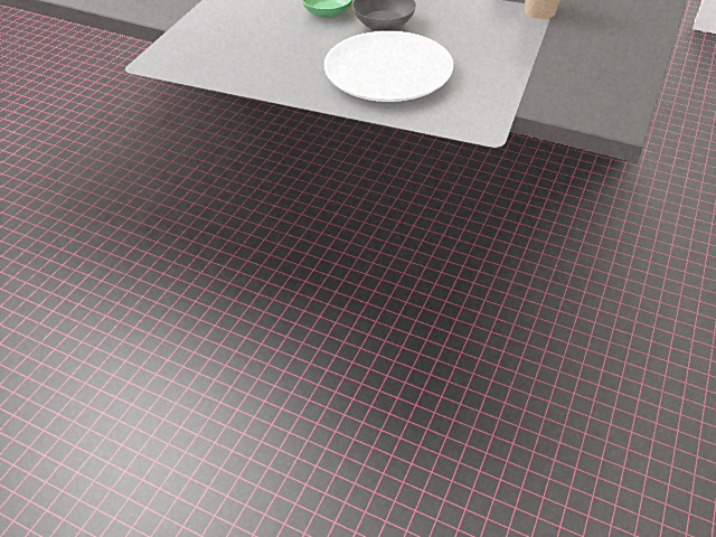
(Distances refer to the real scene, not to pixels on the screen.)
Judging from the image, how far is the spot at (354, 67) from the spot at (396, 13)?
~7 in.
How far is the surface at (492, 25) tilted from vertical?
~90°.
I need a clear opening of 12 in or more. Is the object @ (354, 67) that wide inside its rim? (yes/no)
No.
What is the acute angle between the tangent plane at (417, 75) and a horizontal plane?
~0°.
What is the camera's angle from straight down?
~43°.
